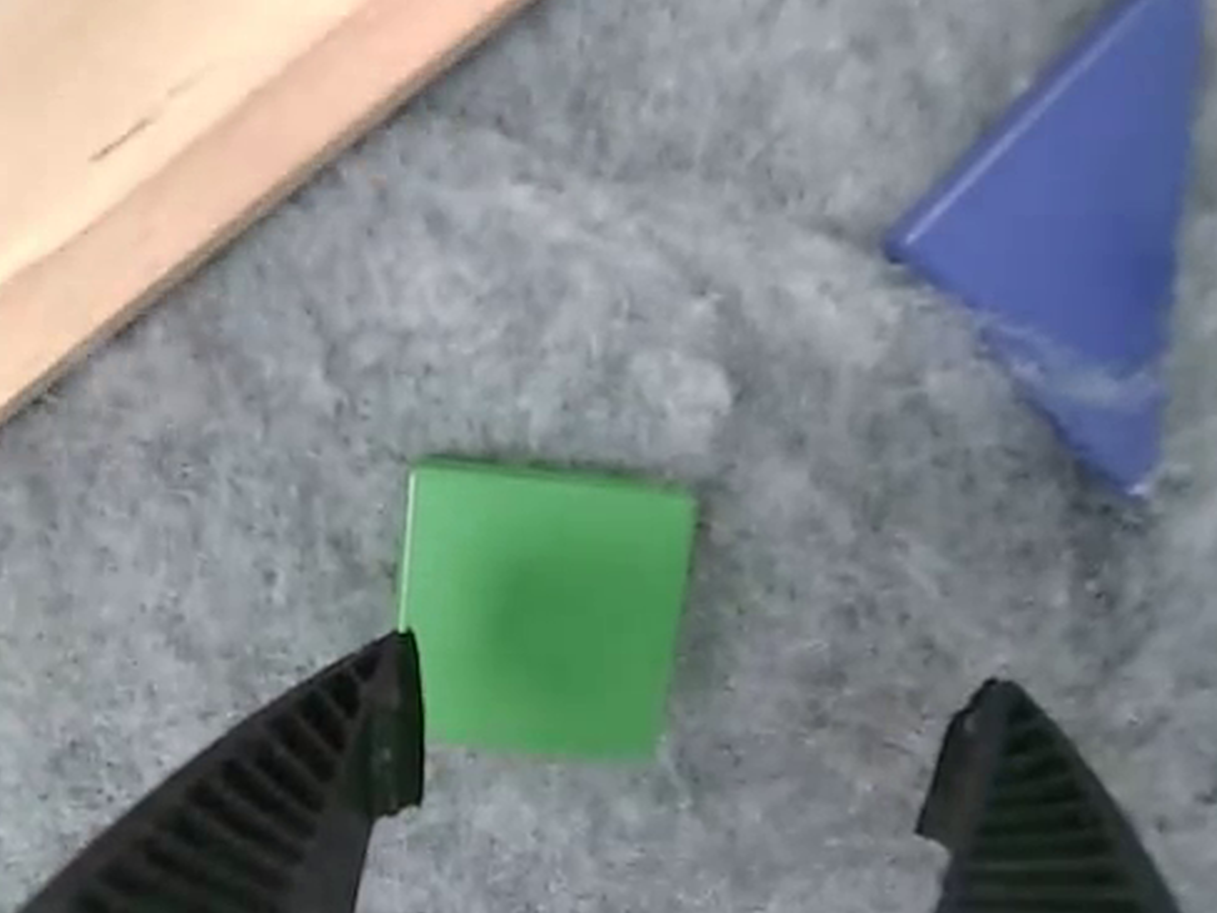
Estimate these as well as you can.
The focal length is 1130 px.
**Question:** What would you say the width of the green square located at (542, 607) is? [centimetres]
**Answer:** Somewhere near 3.6 centimetres.

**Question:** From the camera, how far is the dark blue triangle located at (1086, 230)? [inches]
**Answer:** Around 5.3 inches.

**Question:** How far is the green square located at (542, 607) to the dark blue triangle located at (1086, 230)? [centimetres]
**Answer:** They're about 7.9 centimetres apart.

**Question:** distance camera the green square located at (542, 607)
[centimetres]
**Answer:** Roughly 14.3 centimetres.

